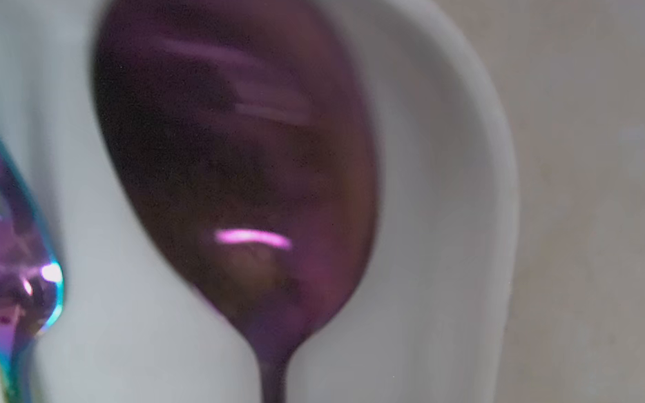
point (x=620, y=313) camera range: 8 cm
true distance point (x=210, y=203) to point (x=620, y=313): 7 cm
depth reading for point (x=406, y=325): 8 cm
point (x=210, y=203) z distance from camera: 7 cm
